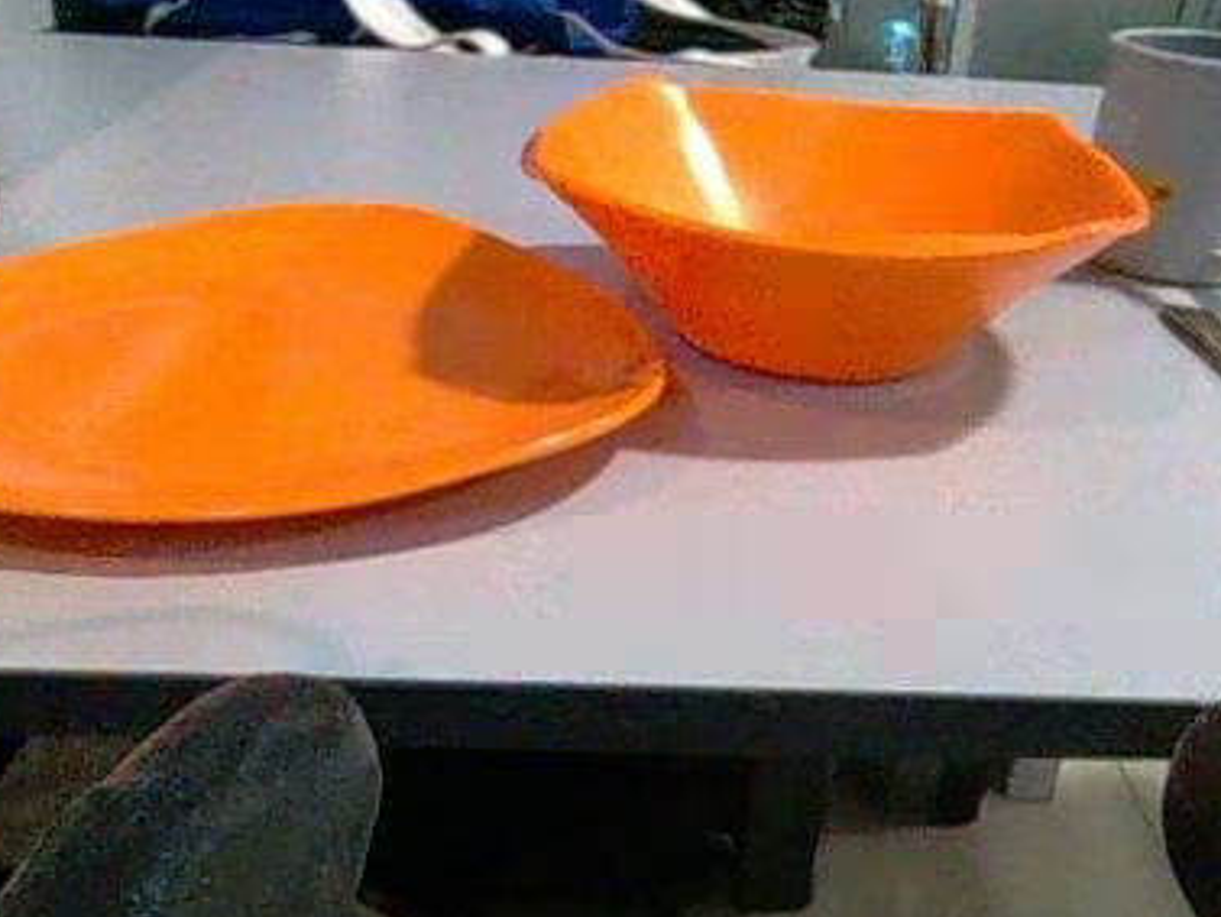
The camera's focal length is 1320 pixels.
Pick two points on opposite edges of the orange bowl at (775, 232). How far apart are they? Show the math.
True size ≈ 13.0 cm
Edges: (582, 216), (1086, 258)
Apparent size = √((1086 − 582)² + (258 − 216)²) = 506 px
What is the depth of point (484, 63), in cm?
79.1
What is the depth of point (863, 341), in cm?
36.2
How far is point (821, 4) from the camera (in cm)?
118.0
